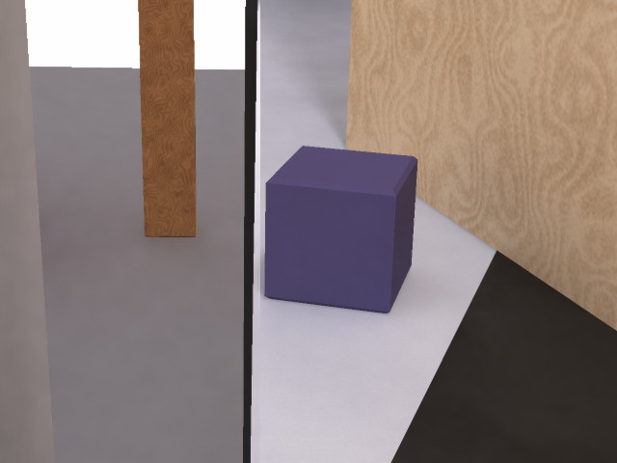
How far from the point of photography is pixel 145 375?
2146 millimetres

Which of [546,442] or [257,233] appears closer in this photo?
[546,442]

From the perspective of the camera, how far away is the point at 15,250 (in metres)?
0.85

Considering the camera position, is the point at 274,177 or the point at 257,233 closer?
the point at 274,177

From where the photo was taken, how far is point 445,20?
0.36 m

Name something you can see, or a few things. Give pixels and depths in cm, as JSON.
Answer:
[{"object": "block", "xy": [339, 228], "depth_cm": 29.6}]

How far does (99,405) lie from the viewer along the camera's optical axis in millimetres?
2032

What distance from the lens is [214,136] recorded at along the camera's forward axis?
379.0 centimetres

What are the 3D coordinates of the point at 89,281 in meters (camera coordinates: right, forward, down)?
(-0.513, 2.577, 0.116)

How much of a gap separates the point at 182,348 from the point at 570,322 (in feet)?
6.56

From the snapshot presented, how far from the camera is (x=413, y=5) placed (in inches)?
15.16

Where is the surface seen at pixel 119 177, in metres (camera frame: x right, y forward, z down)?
(-0.572, 3.325, -0.162)

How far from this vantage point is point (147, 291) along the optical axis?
2528 millimetres

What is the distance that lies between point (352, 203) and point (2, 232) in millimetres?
568

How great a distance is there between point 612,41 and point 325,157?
0.280 feet

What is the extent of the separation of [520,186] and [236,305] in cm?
215.6

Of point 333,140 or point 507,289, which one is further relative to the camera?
point 333,140

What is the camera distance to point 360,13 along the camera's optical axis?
427mm
